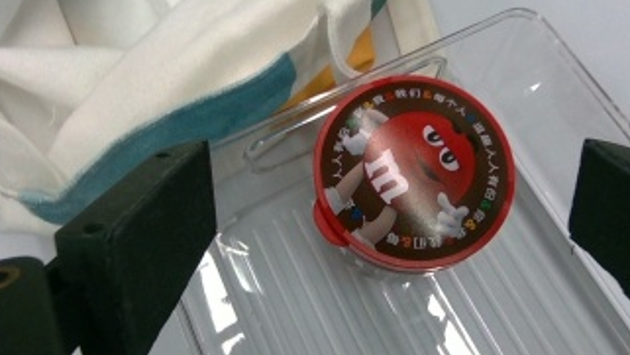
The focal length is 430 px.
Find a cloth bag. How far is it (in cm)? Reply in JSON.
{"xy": [148, 12], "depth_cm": 23.6}
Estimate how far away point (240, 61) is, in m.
0.172
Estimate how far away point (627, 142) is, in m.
0.224
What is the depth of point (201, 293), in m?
0.189
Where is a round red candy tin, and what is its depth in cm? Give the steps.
Position in the image: (413, 159)
Endpoints: (315, 173), (513, 173)
Apparent size = 513 - 315 = 198 px
True size ~ 6.2 cm
Depth = focal length * true size / apparent size = 430 * 6.2 / 198 = 13.5 cm
